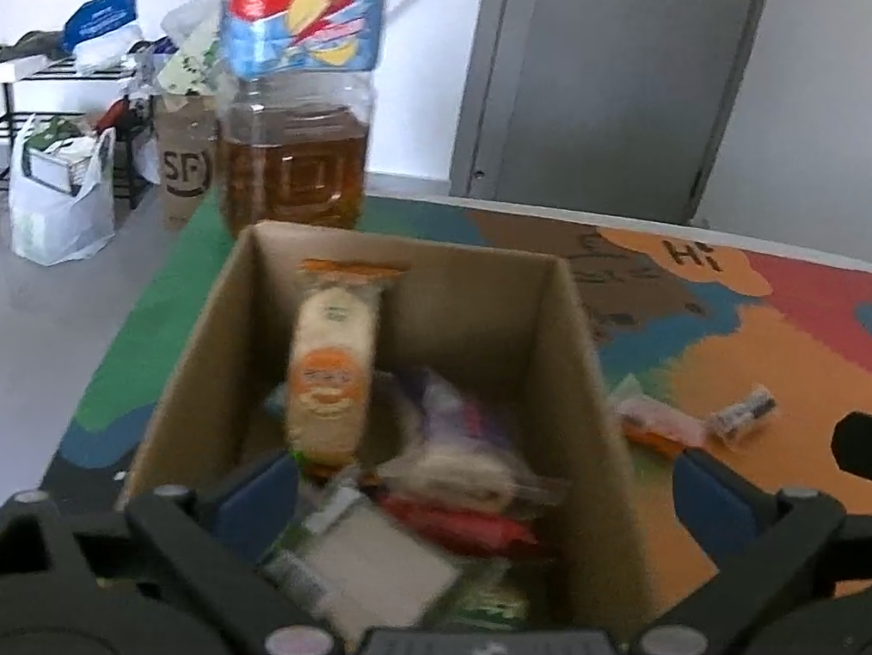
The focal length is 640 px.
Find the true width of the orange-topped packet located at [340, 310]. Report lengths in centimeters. about 3.7 cm
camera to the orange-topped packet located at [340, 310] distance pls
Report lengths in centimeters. about 28.3 cm
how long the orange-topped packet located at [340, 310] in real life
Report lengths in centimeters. about 9.2 cm
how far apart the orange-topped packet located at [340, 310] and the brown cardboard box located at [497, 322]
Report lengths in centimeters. about 8.5 cm
